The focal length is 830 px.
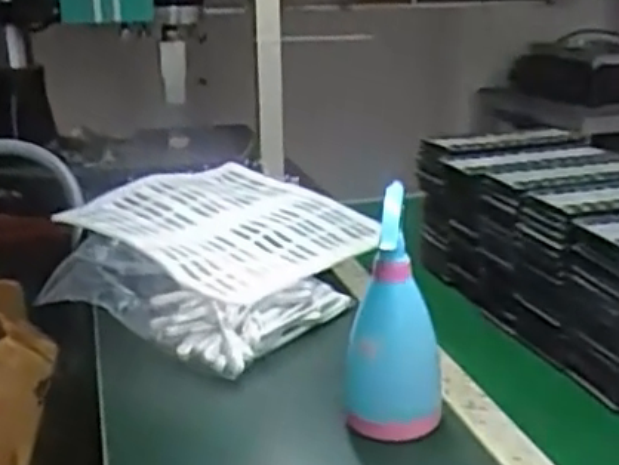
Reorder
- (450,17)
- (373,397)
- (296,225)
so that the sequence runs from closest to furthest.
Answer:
(373,397) → (296,225) → (450,17)

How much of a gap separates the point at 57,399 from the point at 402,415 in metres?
0.576

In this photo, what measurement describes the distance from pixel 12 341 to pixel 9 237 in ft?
1.404

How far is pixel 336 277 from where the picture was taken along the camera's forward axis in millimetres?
1017

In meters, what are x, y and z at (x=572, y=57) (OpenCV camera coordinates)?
(0.739, -0.493, 2.292)

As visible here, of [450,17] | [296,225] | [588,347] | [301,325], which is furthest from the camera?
[450,17]

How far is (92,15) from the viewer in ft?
4.902

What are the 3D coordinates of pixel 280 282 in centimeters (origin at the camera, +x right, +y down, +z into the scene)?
(-3.1, 5.3, 90.0)

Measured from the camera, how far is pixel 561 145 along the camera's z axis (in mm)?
984

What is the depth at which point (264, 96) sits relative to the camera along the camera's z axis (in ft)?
4.646

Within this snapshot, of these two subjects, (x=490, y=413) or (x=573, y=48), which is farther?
(x=573, y=48)

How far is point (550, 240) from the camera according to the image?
781 millimetres

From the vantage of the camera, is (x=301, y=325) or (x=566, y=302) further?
(x=301, y=325)

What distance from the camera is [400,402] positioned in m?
0.666

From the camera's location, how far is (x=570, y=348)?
775 mm

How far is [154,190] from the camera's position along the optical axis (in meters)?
1.034

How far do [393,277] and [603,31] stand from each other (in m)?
1.905

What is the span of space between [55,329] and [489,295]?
571 mm

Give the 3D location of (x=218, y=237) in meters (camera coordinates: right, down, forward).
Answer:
(-0.103, 0.006, 0.949)

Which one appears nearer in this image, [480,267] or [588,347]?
[588,347]

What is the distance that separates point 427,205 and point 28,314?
548 millimetres

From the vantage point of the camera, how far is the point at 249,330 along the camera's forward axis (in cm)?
82.9

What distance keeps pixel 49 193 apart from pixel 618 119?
1416 mm
